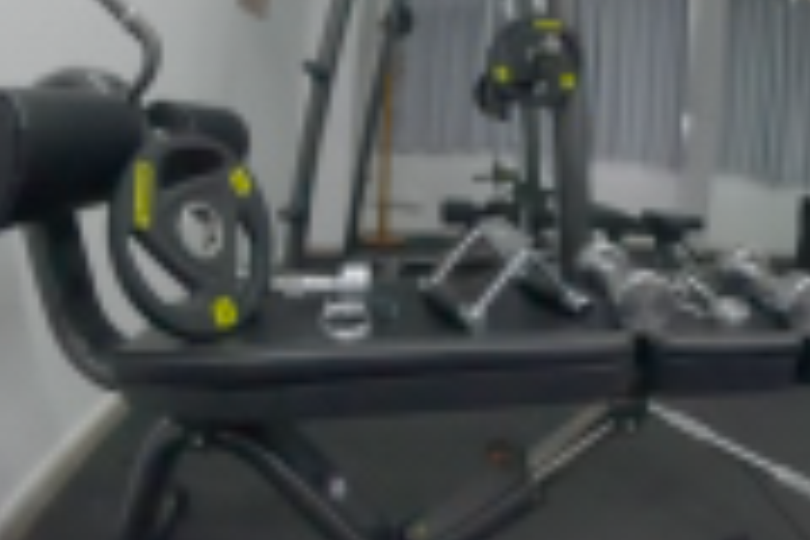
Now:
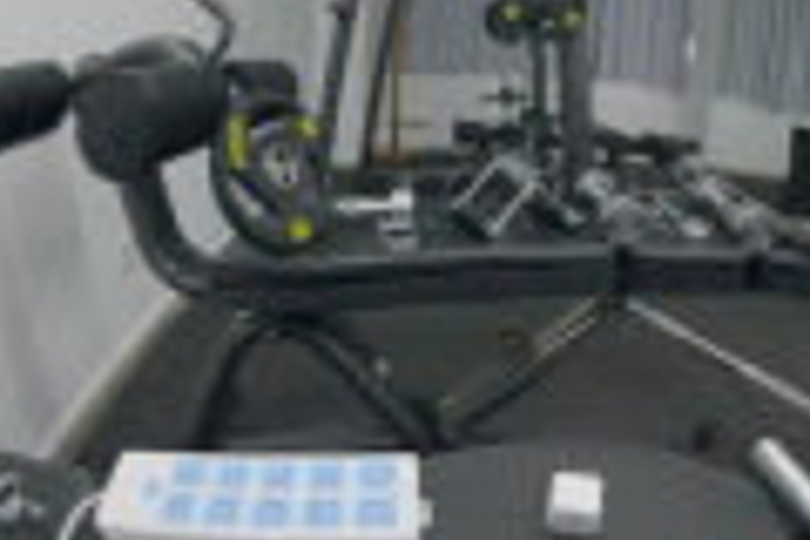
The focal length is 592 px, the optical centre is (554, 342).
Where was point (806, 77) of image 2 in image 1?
[807, 148]
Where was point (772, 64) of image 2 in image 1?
[772, 136]
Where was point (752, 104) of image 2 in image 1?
[753, 179]
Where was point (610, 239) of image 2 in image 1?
[627, 326]
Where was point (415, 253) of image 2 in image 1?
[367, 346]
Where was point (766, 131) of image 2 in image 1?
[769, 207]
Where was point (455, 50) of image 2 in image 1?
[446, 128]
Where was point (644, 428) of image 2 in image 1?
out of view
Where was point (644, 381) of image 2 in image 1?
[658, 487]
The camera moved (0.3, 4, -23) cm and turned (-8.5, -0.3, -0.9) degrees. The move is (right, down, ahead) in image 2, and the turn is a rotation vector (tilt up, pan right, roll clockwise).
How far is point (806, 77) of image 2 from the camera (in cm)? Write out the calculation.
Match in image 1: (807, 148)
Lens distortion: too large to triangulate
Depth ≈ 452.9 cm
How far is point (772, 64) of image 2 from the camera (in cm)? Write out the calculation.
Match in image 1: (772, 136)
Lens distortion: too large to triangulate
Depth ≈ 444.6 cm
